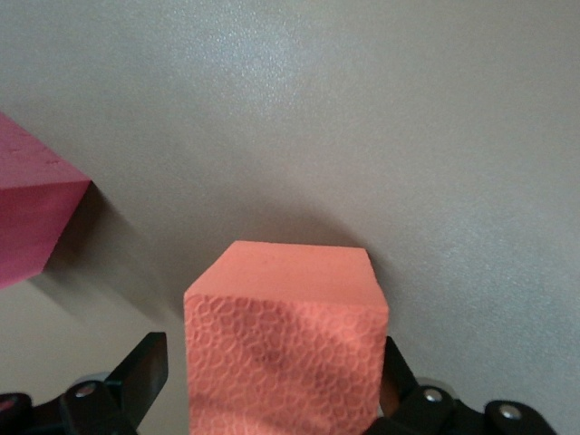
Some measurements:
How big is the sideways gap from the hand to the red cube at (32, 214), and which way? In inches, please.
3.9 left
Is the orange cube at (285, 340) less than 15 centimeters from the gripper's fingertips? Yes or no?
Yes.
